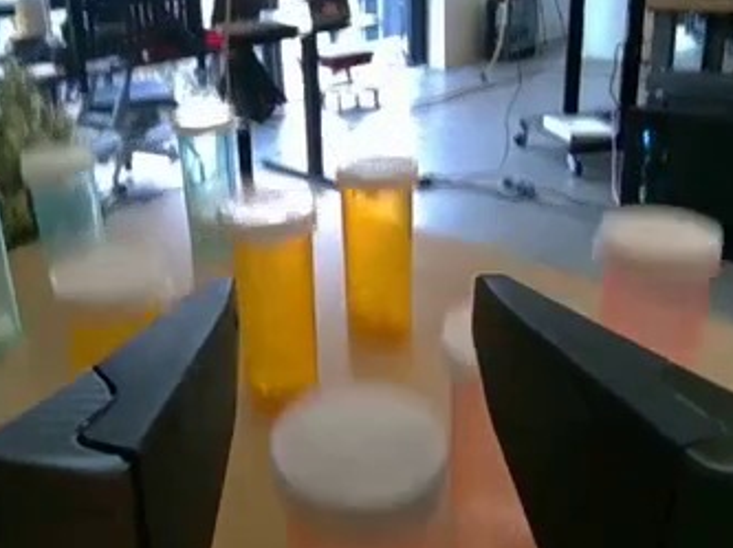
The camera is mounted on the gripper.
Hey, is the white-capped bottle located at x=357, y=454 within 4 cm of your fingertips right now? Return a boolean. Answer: true
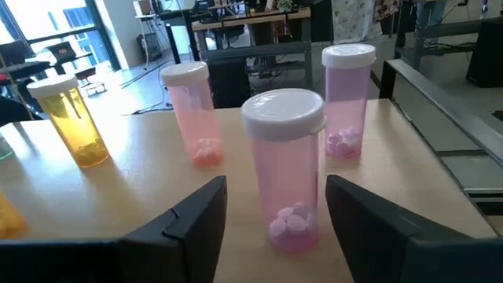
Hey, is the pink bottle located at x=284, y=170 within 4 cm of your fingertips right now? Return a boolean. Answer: true
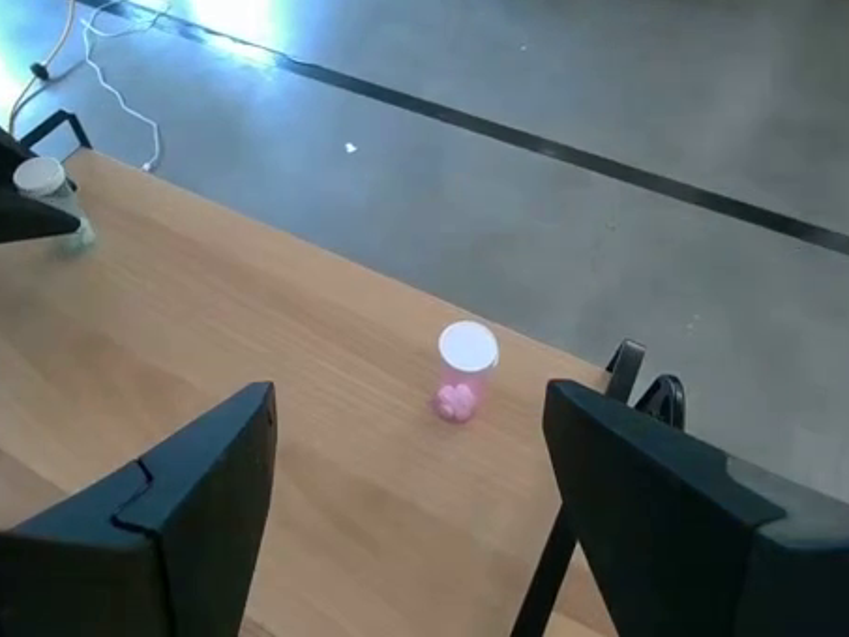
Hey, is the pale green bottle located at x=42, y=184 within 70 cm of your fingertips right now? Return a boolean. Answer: true
